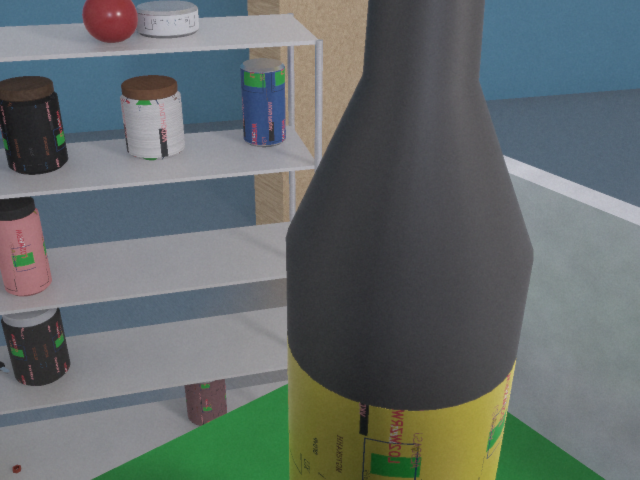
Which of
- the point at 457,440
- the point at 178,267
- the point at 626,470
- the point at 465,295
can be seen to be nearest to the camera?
the point at 465,295

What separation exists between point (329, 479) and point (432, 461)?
36 mm

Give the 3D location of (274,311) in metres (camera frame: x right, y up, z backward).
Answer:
(-0.085, -0.134, -1.342)

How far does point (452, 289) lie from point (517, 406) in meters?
0.34

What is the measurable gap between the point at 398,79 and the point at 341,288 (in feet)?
0.19

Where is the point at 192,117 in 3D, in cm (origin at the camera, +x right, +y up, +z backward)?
(-58.7, 56.4, -329.8)

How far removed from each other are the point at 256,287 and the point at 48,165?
3.719 ft

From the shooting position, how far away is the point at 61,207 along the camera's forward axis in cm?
253.7

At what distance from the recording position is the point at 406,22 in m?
0.18

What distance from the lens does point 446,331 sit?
194 millimetres

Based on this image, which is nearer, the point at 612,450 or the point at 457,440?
the point at 457,440

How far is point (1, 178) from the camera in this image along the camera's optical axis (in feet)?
3.25

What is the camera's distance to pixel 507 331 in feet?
0.68

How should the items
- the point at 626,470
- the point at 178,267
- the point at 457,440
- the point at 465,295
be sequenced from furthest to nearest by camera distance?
the point at 178,267 → the point at 626,470 → the point at 457,440 → the point at 465,295

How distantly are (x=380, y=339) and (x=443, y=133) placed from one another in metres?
0.06

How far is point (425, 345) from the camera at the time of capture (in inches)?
7.71

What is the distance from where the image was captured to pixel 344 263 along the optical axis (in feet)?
0.64

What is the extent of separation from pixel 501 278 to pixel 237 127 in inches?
123.91

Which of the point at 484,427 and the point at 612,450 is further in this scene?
the point at 612,450

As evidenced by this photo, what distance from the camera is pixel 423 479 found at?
0.22 meters

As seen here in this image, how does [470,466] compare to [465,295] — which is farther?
[470,466]

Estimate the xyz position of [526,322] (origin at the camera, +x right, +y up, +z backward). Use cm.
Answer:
(13.5, -5.4, -46.8)

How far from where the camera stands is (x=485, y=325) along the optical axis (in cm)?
19.8
